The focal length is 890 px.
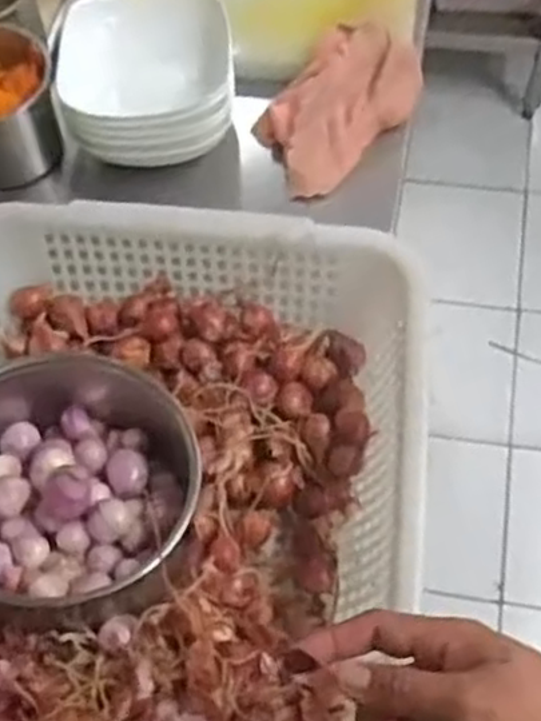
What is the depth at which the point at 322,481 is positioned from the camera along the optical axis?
641mm

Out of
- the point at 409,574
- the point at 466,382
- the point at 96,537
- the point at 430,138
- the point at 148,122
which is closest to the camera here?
the point at 409,574

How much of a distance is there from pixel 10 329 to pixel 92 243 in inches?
3.67

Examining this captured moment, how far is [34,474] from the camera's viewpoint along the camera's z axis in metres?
0.59

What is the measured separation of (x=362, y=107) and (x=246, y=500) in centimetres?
39.2

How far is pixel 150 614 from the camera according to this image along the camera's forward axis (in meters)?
0.57

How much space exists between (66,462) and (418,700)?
30.1cm

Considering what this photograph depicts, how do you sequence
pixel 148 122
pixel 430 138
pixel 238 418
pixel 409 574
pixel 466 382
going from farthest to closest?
pixel 430 138 > pixel 466 382 > pixel 148 122 > pixel 238 418 > pixel 409 574

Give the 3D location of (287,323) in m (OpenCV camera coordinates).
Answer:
(0.013, -0.027, 0.689)

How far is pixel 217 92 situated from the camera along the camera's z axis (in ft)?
2.62

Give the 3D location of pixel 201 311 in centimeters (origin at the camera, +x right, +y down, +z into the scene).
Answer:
(-5.2, -3.6, 67.2)

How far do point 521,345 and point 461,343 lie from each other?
110mm

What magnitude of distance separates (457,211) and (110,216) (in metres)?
1.29

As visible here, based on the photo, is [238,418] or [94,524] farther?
[238,418]

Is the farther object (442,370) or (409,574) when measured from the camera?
(442,370)

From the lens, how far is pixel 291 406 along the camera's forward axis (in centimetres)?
65.1

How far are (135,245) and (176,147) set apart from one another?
7.39 inches

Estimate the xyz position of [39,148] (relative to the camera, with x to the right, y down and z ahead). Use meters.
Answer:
(-0.212, -0.192, 0.833)

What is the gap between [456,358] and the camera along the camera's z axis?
1680mm

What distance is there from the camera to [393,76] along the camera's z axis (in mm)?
835

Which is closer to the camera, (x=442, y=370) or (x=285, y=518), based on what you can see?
(x=285, y=518)

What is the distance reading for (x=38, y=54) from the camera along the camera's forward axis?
811 mm

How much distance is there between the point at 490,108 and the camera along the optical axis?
2019mm
